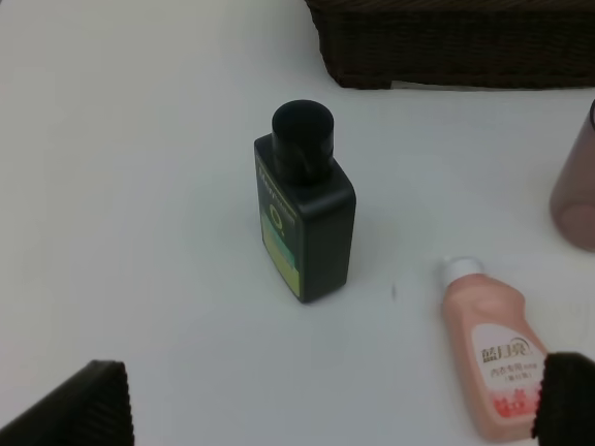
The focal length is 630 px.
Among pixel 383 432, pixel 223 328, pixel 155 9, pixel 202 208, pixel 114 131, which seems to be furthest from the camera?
pixel 155 9

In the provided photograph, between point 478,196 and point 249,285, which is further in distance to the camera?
point 478,196

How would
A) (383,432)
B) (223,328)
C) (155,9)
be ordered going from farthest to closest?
(155,9)
(223,328)
(383,432)

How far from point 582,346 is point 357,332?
0.474ft

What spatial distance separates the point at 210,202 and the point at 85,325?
0.12 m

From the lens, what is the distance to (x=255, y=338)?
1.346ft

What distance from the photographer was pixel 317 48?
0.58m

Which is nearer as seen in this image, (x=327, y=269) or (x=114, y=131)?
(x=327, y=269)

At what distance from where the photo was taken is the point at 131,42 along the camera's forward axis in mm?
581

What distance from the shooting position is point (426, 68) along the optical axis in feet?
1.72

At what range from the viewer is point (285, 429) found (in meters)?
0.38

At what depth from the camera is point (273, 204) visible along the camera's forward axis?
37.7 centimetres

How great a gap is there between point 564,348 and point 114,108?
39.1 centimetres

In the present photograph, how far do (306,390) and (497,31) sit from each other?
30.4cm

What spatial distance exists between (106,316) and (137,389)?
58 mm

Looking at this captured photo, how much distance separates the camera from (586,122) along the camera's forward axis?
392 mm

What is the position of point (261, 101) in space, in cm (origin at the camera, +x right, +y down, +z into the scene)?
(-3.0, -10.4, 53.8)

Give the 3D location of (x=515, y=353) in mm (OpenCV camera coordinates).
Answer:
(127, 76, 365)

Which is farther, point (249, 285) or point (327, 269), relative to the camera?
point (249, 285)

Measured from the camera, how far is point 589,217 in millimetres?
419

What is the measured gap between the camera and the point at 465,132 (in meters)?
0.52

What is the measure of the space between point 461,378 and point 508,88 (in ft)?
0.90

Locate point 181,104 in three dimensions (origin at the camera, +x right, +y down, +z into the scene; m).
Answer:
(-0.098, -0.100, 0.535)
